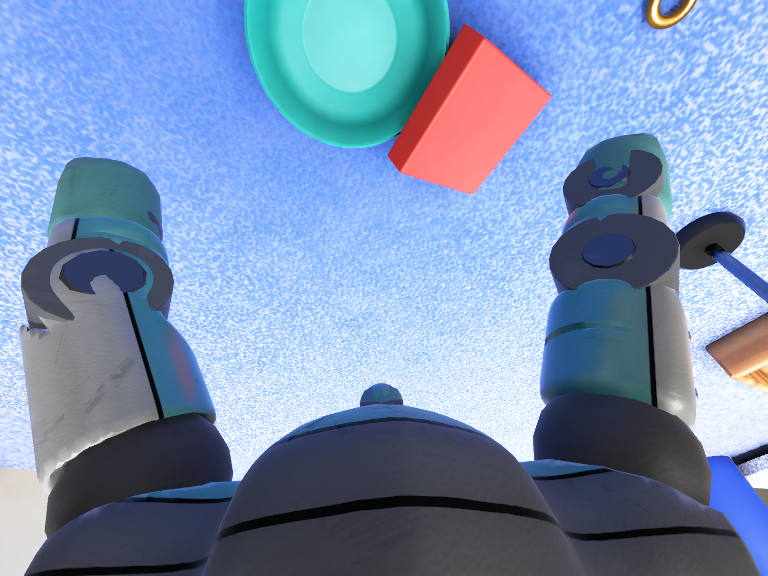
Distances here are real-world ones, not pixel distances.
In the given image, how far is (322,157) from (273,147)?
0.039m

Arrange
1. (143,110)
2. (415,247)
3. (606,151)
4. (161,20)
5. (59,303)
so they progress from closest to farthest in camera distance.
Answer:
(59,303)
(606,151)
(161,20)
(143,110)
(415,247)

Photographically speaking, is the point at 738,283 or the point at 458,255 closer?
the point at 458,255

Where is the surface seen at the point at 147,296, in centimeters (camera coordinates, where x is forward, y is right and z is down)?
(6.7, -4.7, 0.2)

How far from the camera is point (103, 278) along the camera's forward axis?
64 millimetres

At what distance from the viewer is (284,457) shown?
3.2 cm

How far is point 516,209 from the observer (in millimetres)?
327

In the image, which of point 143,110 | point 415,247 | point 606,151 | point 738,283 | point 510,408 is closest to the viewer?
point 606,151

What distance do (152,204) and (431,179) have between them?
0.652ft

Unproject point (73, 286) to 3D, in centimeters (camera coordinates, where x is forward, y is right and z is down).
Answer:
(6.0, -5.5, 0.0)

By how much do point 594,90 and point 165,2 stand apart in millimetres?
301

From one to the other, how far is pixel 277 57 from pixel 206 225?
0.548 feet

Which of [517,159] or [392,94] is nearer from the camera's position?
[392,94]

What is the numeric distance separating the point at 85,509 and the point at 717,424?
1.019 metres

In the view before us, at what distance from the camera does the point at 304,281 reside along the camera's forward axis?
375 millimetres

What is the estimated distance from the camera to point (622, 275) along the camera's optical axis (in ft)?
0.217

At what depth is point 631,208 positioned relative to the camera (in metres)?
0.076

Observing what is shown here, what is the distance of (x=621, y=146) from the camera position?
88mm

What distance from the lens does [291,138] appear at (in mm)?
271

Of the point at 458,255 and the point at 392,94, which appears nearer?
the point at 392,94

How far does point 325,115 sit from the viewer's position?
9.69 inches

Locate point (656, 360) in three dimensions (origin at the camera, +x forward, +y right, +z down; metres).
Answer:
(0.055, 0.044, 0.012)

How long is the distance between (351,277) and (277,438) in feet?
1.404
